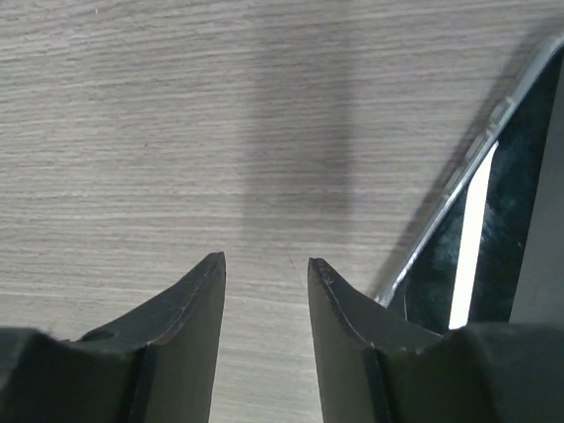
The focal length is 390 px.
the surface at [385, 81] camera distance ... 15.1 centimeters
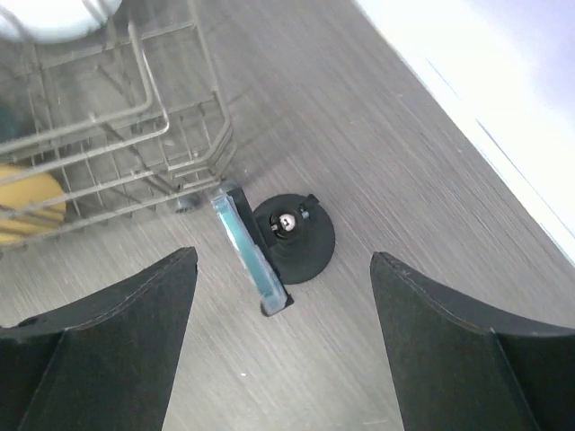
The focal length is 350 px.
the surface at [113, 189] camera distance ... 43.1 centimeters
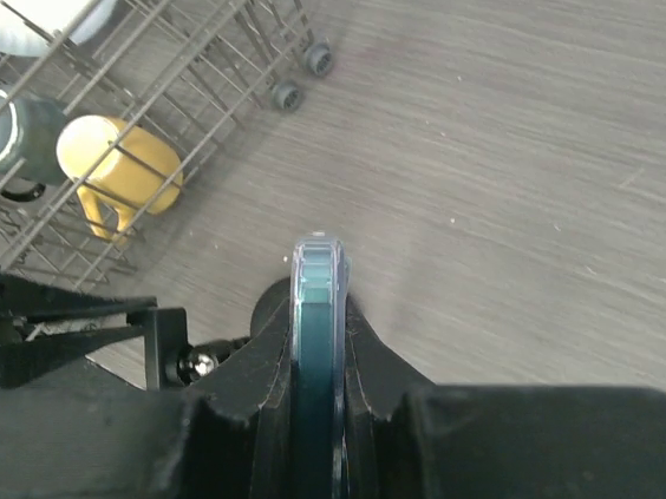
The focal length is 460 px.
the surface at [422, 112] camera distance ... 48.2 centimeters
